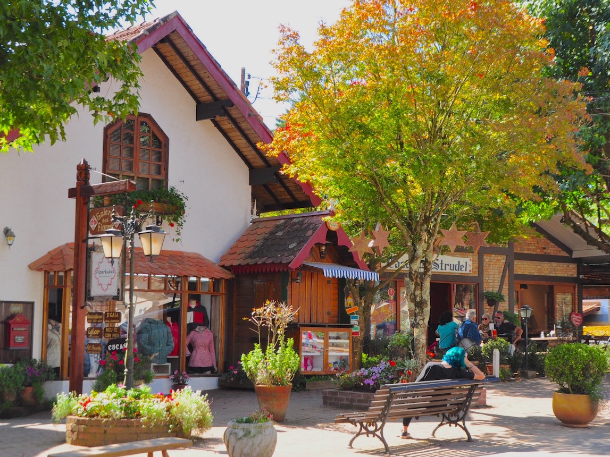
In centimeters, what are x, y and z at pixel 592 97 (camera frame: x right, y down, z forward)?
(648, -296, 1751)

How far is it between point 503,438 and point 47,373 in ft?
25.7

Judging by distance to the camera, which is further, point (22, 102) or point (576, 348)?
point (576, 348)

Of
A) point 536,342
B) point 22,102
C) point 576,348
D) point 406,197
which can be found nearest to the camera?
point 22,102

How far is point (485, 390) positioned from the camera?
14.4 m

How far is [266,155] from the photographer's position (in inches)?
649

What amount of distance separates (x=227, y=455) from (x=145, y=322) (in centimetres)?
620

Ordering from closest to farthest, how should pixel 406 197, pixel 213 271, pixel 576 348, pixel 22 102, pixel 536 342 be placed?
pixel 22 102 < pixel 576 348 < pixel 406 197 < pixel 213 271 < pixel 536 342

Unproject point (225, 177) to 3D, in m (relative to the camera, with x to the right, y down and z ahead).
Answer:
(-1.77, -1.14, 17.29)

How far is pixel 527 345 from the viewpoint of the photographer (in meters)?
19.5

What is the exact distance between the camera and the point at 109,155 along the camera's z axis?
50.4 ft

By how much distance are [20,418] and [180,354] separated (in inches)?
146

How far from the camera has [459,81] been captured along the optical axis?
12.5 meters

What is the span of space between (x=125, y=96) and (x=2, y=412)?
6084 millimetres

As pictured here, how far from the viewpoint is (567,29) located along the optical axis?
18.1 meters

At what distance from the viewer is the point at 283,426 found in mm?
11528

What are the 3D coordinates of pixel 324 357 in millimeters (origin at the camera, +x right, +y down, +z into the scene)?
(413, 2791, 16793)

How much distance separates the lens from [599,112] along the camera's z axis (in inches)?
687

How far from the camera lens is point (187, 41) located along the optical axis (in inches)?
622

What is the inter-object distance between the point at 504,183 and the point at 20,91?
7306 mm

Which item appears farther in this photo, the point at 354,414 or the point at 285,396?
the point at 285,396

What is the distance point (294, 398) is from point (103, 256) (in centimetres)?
563

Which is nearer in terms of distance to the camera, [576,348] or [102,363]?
[576,348]
